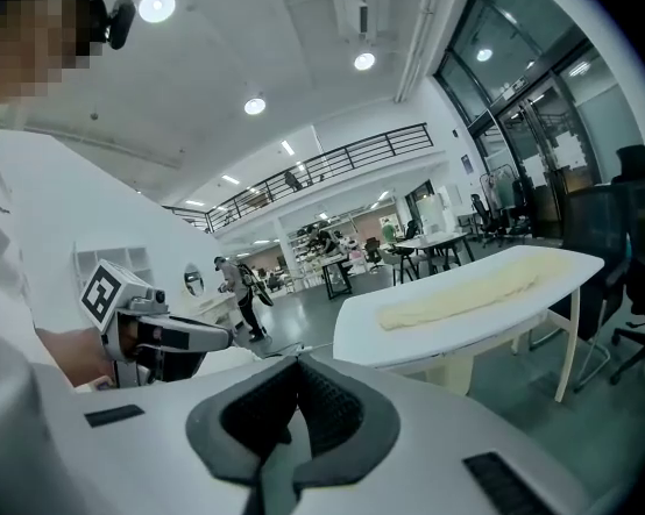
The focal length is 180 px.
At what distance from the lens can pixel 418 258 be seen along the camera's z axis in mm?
2605

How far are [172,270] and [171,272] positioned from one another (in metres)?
0.053

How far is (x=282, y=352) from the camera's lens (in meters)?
1.994

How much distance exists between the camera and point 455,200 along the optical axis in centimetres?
447.3

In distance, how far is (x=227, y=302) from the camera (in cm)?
293.2

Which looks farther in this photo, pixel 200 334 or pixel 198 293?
pixel 198 293

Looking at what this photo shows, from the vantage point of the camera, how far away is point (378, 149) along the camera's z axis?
479.6cm

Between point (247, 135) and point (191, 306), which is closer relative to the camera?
point (191, 306)

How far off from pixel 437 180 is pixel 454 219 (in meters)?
1.694

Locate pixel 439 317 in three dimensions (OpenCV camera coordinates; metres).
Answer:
(0.398, 0.196, 0.529)

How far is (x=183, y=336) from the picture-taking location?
0.144m

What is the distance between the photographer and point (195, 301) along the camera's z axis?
244.6 cm

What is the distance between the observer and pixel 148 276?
1.669 m

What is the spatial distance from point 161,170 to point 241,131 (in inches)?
134.60

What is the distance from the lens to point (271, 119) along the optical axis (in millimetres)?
4640

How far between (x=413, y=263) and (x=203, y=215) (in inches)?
266.80

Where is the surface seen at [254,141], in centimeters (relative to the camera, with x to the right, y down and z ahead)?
(-220.5, -402.4, 516.3)

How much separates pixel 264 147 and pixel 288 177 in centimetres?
156.9

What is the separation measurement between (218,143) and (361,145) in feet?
15.275

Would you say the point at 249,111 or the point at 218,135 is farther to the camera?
the point at 218,135

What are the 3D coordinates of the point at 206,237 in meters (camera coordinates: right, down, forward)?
(-2.583, -0.478, 3.452)

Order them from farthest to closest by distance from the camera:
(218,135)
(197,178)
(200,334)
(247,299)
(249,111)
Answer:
(197,178)
(218,135)
(249,111)
(247,299)
(200,334)

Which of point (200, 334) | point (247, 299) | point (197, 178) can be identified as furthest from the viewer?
point (197, 178)
